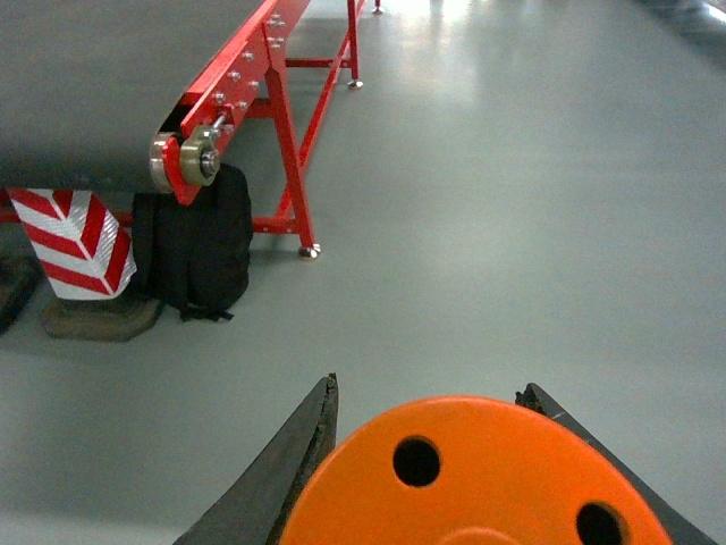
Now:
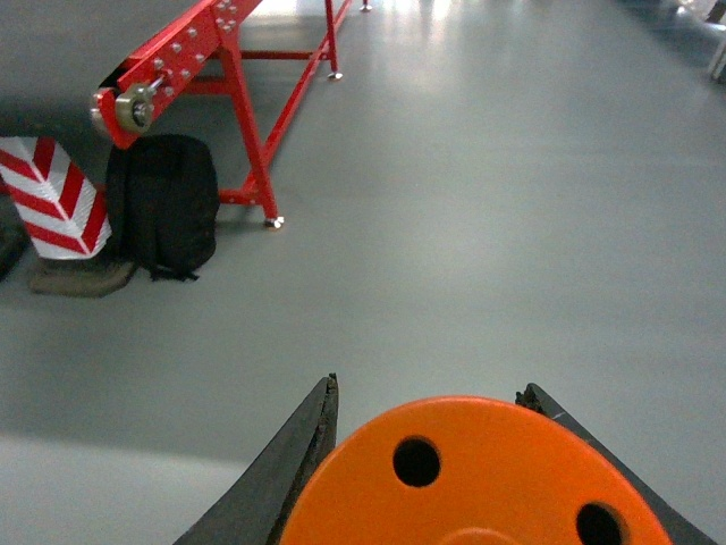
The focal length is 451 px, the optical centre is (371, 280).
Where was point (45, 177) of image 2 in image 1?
[66, 214]
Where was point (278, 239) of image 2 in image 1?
[313, 269]
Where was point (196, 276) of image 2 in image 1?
[230, 315]
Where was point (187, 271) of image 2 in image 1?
[220, 310]
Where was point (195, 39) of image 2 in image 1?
[251, 63]
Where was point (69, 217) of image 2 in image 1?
[92, 256]
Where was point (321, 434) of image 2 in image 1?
on the gripper
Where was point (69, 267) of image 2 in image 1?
[90, 308]
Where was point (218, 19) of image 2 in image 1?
[269, 38]
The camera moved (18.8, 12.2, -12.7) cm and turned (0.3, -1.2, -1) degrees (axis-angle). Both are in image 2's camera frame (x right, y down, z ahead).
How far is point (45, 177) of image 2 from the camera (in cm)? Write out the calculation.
Same point in image 1: (66, 214)
Lens distortion: small
Corrected for the turn = (66, 214) rotated by (-0.3, 1.2, 1) degrees = (81, 212)
Disparity in x = 81 - 45 = 36 px
Pixels from centre = 81 - 371 = -290 px
Depth = (focal length * move right - pixels from centre * move ahead) / disparity = (451 * 18.8 - (-290) * (-12.7)) / 36 = (8478.8 - 3683) / 36 = 4795.8 / 36 = 133.2 cm
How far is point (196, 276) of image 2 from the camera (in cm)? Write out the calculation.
Same point in image 1: (230, 315)
Lens distortion: small
Corrected for the turn = (230, 315) rotated by (-0.3, 1.2, 1) degrees = (240, 315)
Disparity in x = 240 - 196 = 44 px
Pixels from centre = 240 - 371 = -131 px
Depth = (focal length * move right - pixels from centre * move ahead) / disparity = (451 * 18.8 - (-131) * (-12.7)) / 44 = (8478.8 - 1663.7) / 44 = 6815.1 / 44 = 154.9 cm
